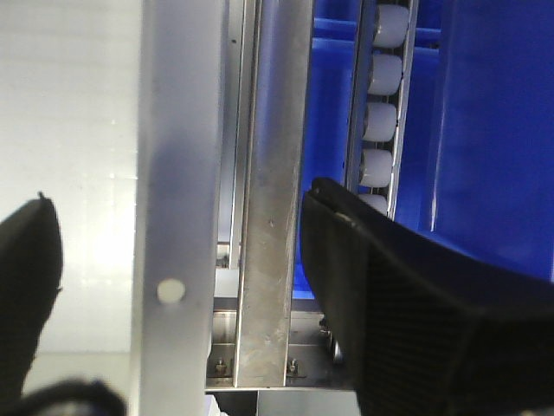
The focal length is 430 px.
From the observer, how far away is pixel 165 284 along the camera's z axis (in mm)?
108

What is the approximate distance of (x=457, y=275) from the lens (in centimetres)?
6.9

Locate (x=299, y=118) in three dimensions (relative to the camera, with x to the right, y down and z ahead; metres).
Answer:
(0.015, -0.047, 0.270)

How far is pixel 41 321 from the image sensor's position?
0.361ft

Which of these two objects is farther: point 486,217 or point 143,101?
point 486,217

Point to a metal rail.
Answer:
(273, 217)

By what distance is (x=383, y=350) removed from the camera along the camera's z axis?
80mm

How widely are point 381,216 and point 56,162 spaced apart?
247 mm

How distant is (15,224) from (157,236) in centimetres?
3.2

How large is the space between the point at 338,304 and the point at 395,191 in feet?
0.80

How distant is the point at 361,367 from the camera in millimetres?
91

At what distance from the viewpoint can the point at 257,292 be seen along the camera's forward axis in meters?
0.28

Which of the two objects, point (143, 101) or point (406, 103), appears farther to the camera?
point (406, 103)

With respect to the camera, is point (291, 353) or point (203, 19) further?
point (291, 353)

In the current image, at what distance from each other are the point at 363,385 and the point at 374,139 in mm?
252

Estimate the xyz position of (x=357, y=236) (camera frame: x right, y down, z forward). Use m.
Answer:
(0.017, 0.009, 0.092)

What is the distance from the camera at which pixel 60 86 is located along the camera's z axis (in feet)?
0.91

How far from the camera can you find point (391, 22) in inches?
12.25
